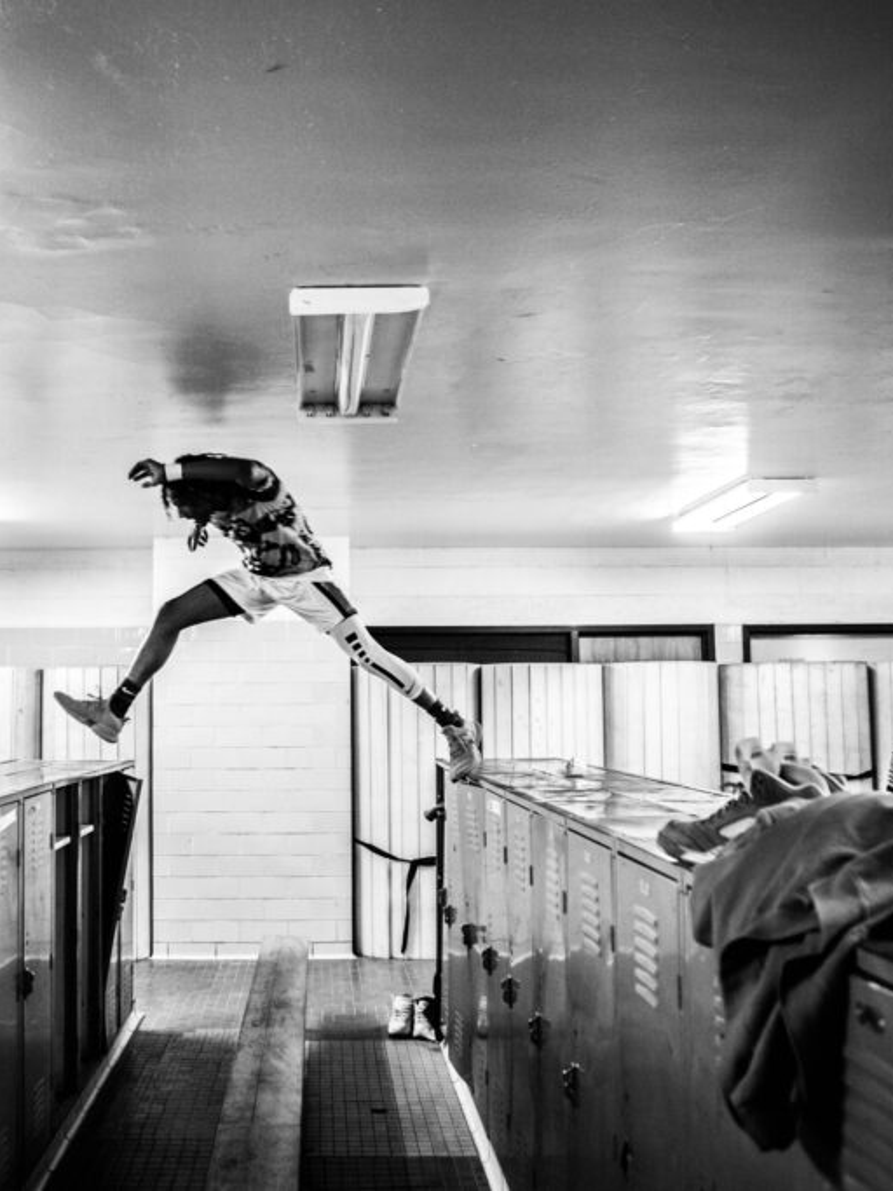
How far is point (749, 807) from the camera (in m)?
2.021
